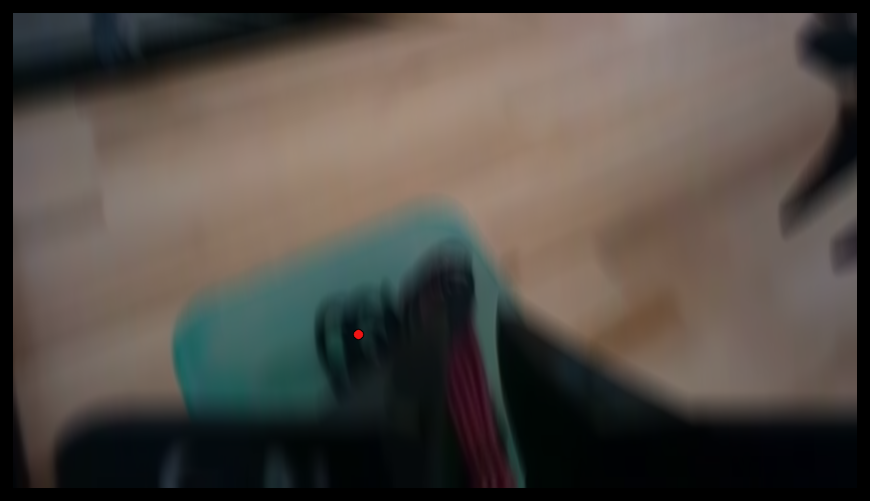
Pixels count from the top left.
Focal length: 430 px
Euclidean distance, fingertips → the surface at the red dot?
4.5 in away.
